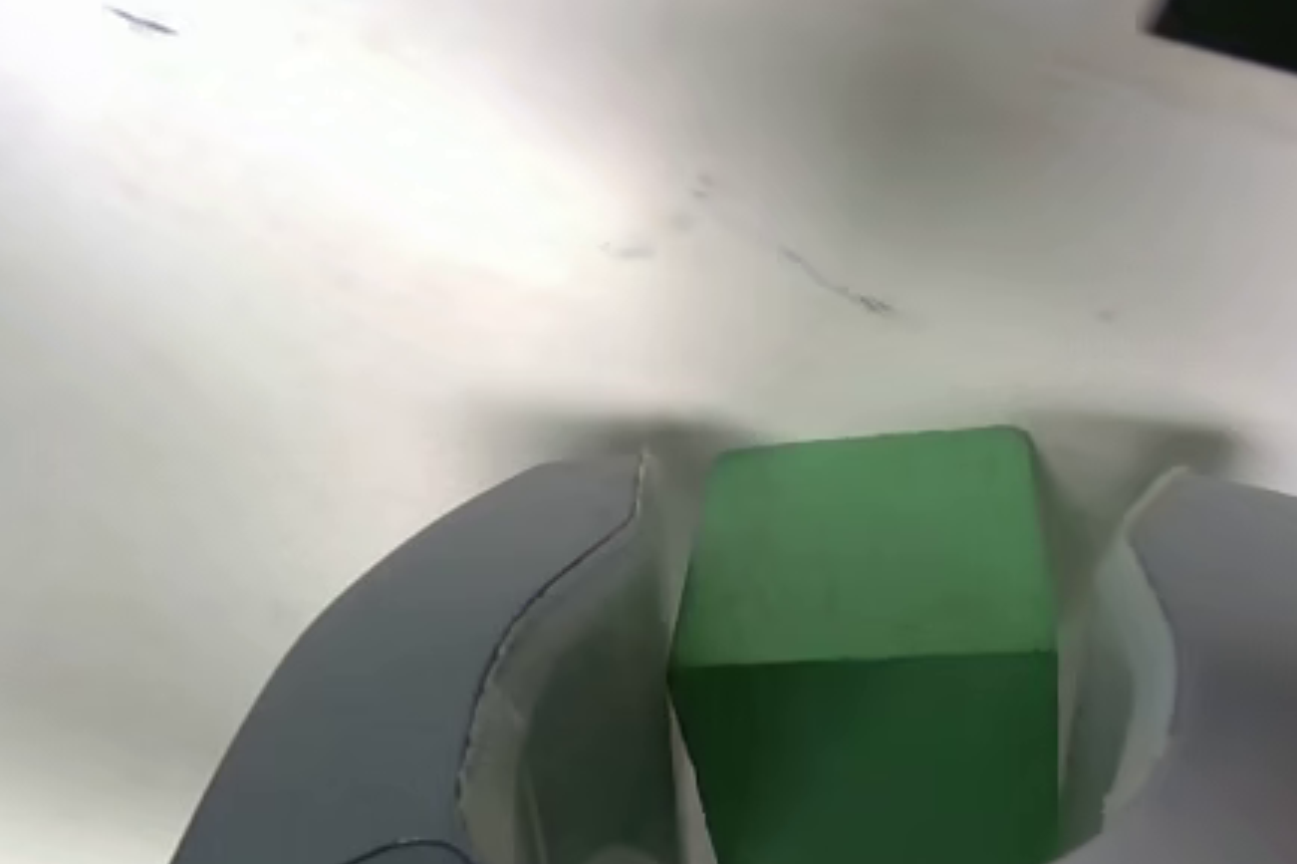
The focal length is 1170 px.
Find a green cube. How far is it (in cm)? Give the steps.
Position in the image: (868, 620)
Endpoints: (670, 675), (1052, 657)
Apparent span = sqrt((1052 - 670)^2 + (675 - 657)^2) = 382 px
Real span ≈ 3.7 cm
Distance = focal length * real span / apparent span = 1170 * 3.7 / 382 = 11.3 cm
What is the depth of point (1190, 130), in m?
0.118
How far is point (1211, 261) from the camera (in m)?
0.126
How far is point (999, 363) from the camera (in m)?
0.138
